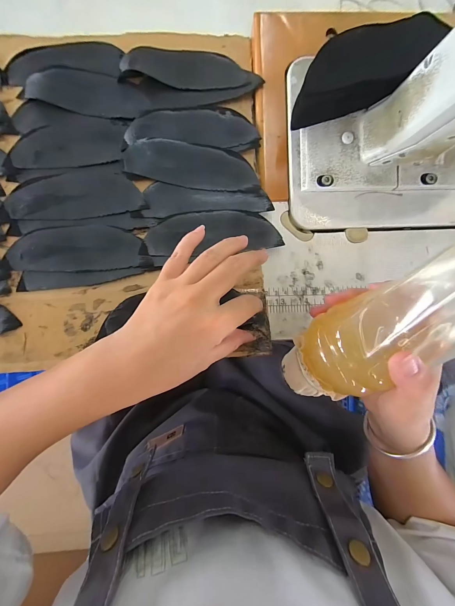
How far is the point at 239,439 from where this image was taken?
0.34 meters

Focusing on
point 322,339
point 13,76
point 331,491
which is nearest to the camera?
point 322,339

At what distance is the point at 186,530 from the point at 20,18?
1.798 ft

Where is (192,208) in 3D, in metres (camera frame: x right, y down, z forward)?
(-0.036, -0.098, 0.274)

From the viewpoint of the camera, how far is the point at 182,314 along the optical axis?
0.581 feet

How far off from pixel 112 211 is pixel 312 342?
231 mm

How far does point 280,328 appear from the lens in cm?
27.7

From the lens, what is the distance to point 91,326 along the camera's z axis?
26.1 cm

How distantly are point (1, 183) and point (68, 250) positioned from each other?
0.10 m

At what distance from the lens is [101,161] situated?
0.885 feet

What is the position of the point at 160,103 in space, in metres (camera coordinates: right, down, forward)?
(-0.071, -0.212, 0.280)

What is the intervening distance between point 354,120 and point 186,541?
1.363 feet

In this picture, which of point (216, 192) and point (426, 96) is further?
point (216, 192)

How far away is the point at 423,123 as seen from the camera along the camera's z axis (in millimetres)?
210

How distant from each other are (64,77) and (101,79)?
3.8 cm

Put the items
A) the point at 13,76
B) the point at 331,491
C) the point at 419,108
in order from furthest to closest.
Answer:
the point at 13,76, the point at 331,491, the point at 419,108

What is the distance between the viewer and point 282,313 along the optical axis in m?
0.28

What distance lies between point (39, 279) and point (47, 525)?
48.2 cm

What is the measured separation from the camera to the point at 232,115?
0.28m

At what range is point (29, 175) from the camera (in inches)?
10.63

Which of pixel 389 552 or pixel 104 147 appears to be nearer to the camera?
pixel 389 552

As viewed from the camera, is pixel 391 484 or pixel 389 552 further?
pixel 391 484

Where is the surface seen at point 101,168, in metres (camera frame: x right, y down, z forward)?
(-0.128, -0.137, 0.269)
